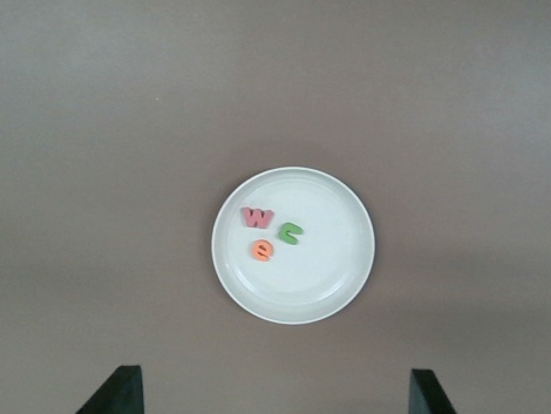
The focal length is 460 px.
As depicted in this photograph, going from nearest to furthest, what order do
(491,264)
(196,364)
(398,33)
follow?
(398,33), (491,264), (196,364)

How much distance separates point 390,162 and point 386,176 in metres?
0.02

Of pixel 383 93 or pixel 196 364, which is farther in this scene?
pixel 196 364

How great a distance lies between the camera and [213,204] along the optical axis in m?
0.57

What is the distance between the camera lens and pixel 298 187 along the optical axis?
56.1 centimetres

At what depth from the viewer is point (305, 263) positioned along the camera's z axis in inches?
22.73

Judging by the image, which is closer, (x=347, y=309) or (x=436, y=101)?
(x=436, y=101)

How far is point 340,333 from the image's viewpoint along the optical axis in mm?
595

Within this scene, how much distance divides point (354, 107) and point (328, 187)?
10.2 cm

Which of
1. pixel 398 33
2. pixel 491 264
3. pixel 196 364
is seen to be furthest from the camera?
pixel 196 364

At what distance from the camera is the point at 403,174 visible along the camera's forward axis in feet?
1.83

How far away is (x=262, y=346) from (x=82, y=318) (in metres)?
0.24

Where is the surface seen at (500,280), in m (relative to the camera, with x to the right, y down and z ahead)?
(0.296, 0.098, 0.575)

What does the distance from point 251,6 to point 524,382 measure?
0.61m

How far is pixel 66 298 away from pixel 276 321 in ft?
0.90

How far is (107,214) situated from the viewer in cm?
58.1

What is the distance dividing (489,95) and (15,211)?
0.60 meters

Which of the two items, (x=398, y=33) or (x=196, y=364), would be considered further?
(x=196, y=364)

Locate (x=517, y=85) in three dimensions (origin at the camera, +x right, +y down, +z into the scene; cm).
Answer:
(29.6, -15.0, 53.4)

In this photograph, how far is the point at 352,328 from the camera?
59.4 centimetres

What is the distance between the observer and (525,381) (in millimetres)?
597

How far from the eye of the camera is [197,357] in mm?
609

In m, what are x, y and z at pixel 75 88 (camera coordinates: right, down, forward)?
(-0.236, -0.140, 0.557)
